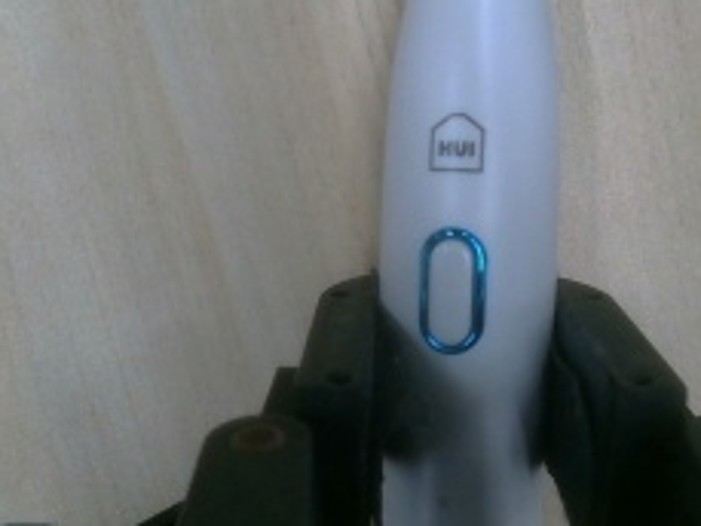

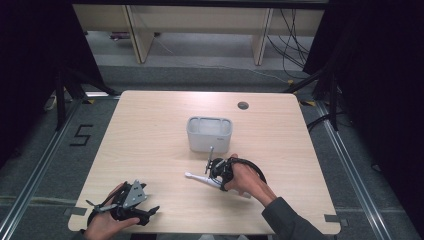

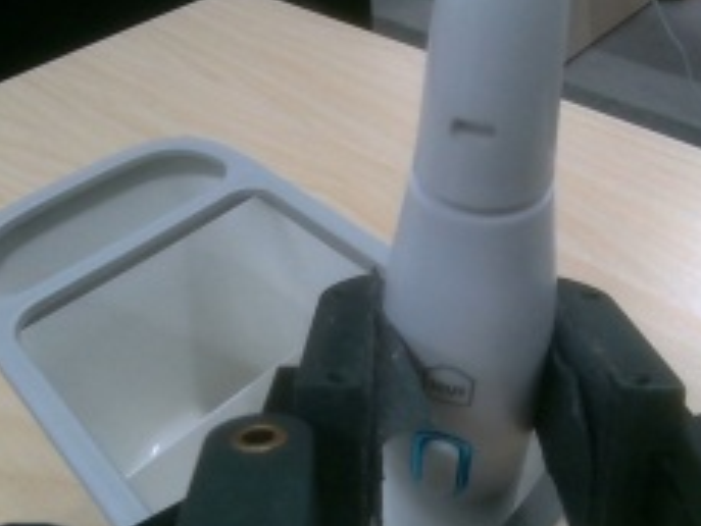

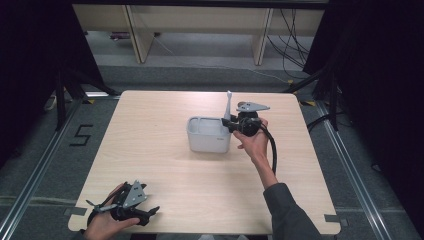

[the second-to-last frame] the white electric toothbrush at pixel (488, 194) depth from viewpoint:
7.7cm
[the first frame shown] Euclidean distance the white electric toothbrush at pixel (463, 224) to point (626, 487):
3.5cm
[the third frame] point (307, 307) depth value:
20.4cm
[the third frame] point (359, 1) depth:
135.1cm
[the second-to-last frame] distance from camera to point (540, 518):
8.9cm
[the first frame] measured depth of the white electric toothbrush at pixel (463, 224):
8.1cm
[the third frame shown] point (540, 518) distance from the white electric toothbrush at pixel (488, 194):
4.6cm
